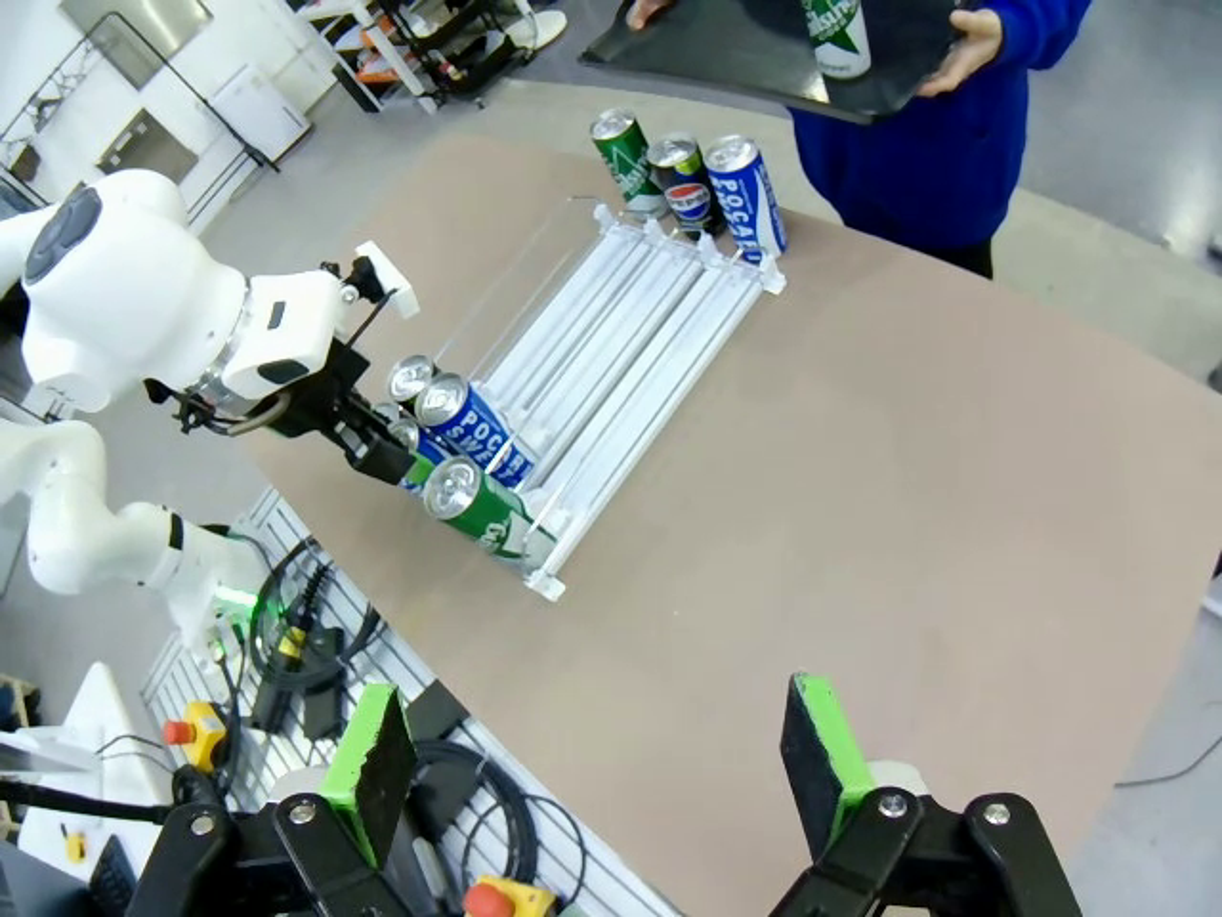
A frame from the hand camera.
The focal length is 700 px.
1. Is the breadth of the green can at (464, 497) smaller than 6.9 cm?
yes
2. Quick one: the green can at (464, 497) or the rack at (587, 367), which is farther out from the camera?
It's the rack.
